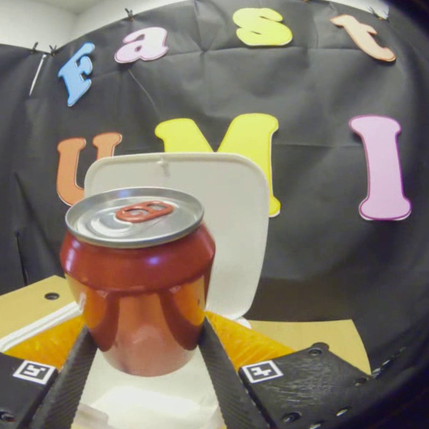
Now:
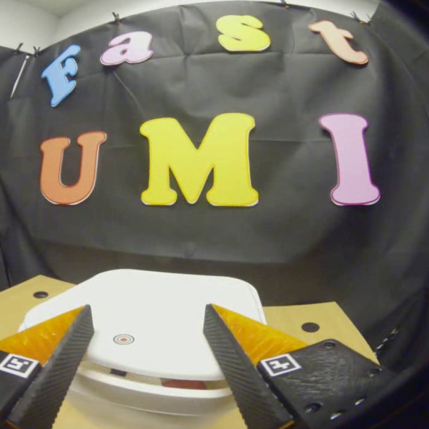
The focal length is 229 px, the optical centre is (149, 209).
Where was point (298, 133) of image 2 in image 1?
[325, 137]
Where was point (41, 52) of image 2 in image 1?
[57, 50]
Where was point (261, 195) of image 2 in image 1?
[283, 205]
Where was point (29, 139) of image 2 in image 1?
[47, 139]
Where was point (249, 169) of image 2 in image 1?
[272, 176]
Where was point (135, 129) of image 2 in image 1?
[150, 130]
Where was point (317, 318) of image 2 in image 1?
[329, 335]
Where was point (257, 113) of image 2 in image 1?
[280, 114]
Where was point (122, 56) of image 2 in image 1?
[136, 53]
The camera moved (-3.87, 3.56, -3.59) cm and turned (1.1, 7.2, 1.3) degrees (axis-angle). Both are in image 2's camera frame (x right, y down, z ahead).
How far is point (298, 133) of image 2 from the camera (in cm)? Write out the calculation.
Same point in image 1: (325, 137)
Lens distortion: too large to triangulate
Depth ≈ 50.5 cm
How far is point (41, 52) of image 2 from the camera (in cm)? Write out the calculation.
Same point in image 1: (57, 50)
Lens distortion: too large to triangulate
Depth ≈ 90.1 cm
